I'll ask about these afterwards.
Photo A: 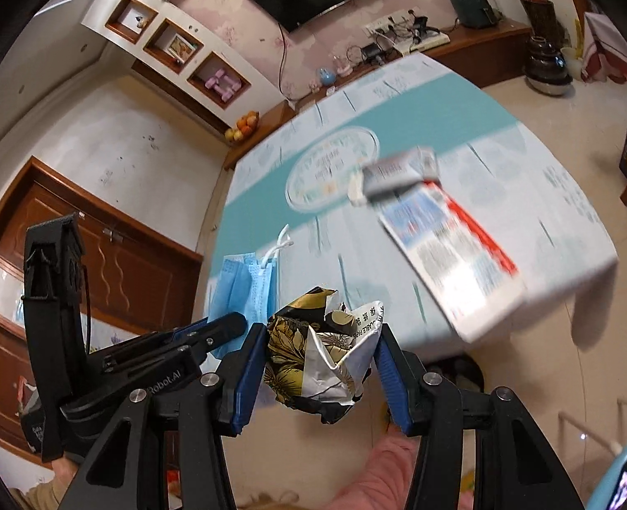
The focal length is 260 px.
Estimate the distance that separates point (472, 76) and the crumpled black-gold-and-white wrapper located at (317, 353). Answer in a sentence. The straight-line distance between point (472, 76) and the crumpled black-gold-and-white wrapper located at (317, 353) is 76.1 in.
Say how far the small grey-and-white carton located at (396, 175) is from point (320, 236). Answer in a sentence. The small grey-and-white carton located at (396, 175) and point (320, 236) sit about 5.6 in from each other.
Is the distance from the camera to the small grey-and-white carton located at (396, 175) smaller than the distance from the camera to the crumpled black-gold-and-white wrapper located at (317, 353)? No.
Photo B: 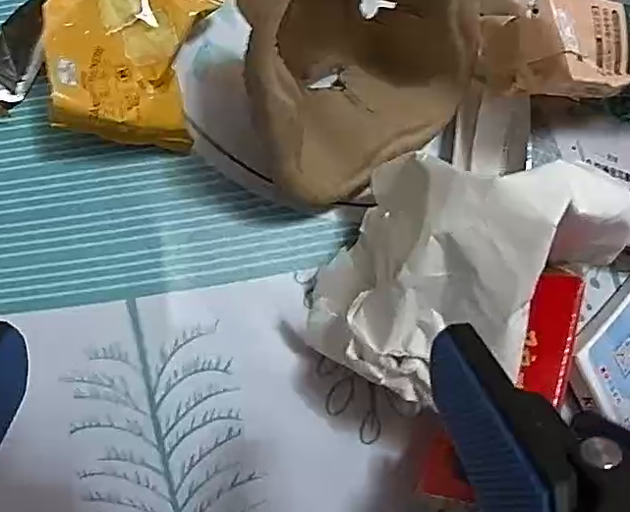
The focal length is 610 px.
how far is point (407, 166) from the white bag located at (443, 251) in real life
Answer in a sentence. The segment joining the white bag located at (443, 251) and point (407, 166) has a length of 1.1 in.
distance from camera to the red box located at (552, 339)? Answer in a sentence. The depth of the red box located at (552, 339) is 8.0 in.
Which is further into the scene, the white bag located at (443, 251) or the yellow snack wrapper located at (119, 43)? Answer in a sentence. Comparing the yellow snack wrapper located at (119, 43) and the white bag located at (443, 251), the more distant object is the yellow snack wrapper.
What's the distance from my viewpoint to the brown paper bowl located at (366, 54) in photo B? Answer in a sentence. The photo places the brown paper bowl located at (366, 54) in photo B at a depth of 9.4 in.
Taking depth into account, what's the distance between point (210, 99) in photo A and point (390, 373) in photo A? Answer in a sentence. Going straight from point (210, 99) in photo A to point (390, 373) in photo A covers 93.7 in.
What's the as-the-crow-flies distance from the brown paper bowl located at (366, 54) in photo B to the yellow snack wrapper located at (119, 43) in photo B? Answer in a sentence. The real-world distance between the brown paper bowl located at (366, 54) in photo B and the yellow snack wrapper located at (119, 43) in photo B is approximately 3.9 in.
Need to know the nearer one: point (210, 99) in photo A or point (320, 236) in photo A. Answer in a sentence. Comparing point (210, 99) in photo A and point (320, 236) in photo A, the smaller distance from the camera belongs to point (320, 236) in photo A.
